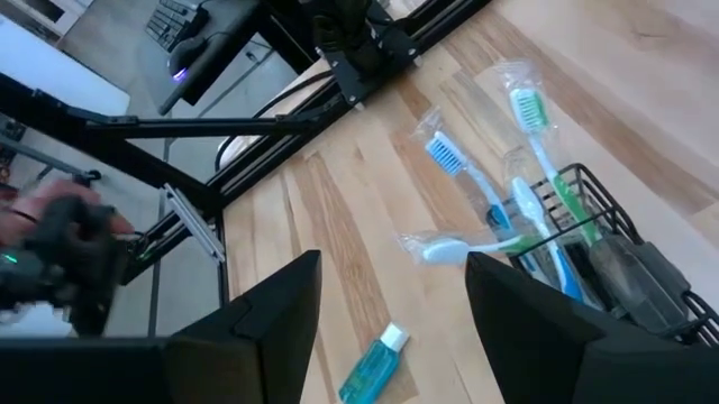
Operator: Tell me the sideways distance I'd have to cover to line up with the white toothbrush at (525, 196). Report lengths in centimetres. Positive means right.
Robot: +10.1
Operator: Quick one: depth of the blue toothbrush at (453, 162)? Report lengths in centimetres.
Robot: 24.1
Operator: In the end effector's frame, where vertically is the small teal tube at (385, 357) compared with the gripper's line of pointing? Report lengths in centimetres. Positive means down.
Robot: +20.8
Operator: find the forward offset of the white toothbrush at (525, 196) from the fingertips along the tool axis
Report lengths in centimetres.
Robot: 13.6
Operator: Does the TCP fall short of the small teal tube at (385, 357) after 32 cm along its heading? (yes/no)
Robot: No.
